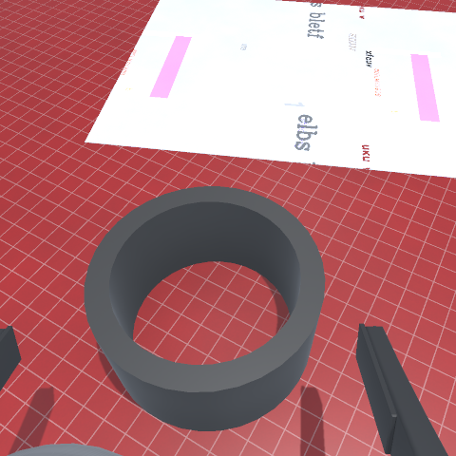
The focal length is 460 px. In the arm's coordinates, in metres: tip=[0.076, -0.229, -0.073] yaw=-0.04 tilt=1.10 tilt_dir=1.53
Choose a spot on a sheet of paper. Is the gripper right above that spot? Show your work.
Sheet of paper: pixel (327, 89)
Spot straight below the gripper: (193, 367)
Gap right in the image ≈ 0.076 m
Gap up in the image ≈ 0.229 m
Image right, in the arm's axes = (cos(yaw), sin(yaw)) = (cos(-0.04), sin(-0.04)) = (0.999, -0.040)
Image up, in the arm's axes = (-sin(yaw), cos(yaw)) = (0.040, 0.999)
Move = gap right × image right + gap up × image up = 0.076 × (0.999, -0.040) + 0.229 × (0.040, 0.999) = (0.085, 0.226) m
New position = tip + move = (0.076, -0.229) + (0.085, 0.226) = (0.161, -0.003) m
Length of the move = √(0.085² + 0.226²) = 0.241 m
Lined up (within 0.02 m)? 0.241 ≥ 0.02, so no
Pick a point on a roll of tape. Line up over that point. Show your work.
Roll of tape: pixel (184, 243)
Spot straight below the gripper: (193, 367)
Gap right in the image ≈ -0.013 m
Gap up in the image ≈ 0.075 m
Image right, in the arm's axes = (cos(yaw), sin(yaw)) = (cos(-0.04), sin(-0.04)) = (0.999, -0.040)
Image up, in the arm's axes = (-sin(yaw), cos(yaw)) = (0.040, 0.999)
Move = gap right × image right + gap up × image up = -0.013 × (0.999, -0.040) + 0.075 × (0.040, 0.999) = (-0.010, 0.075) m
New position = tip + move = (0.076, -0.229) + (-0.010, 0.075) = (0.066, -0.154) m
Length of the move = √((-0.010)² + 0.075²) = 0.076 m
Lined up already (within 0.02 m)? 0.076 ≥ 0.02, so no
